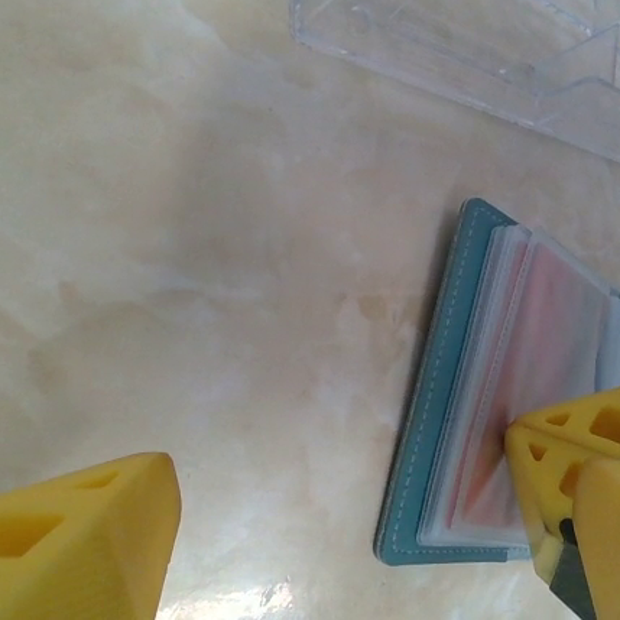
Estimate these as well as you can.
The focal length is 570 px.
can u tell if the card holder seen at <432, 405> is left or right of gripper
Answer: Right
fingertips to the card holder seen at <432, 405>, forward component along the gripper's axis only?
Answer: ~56 millimeters
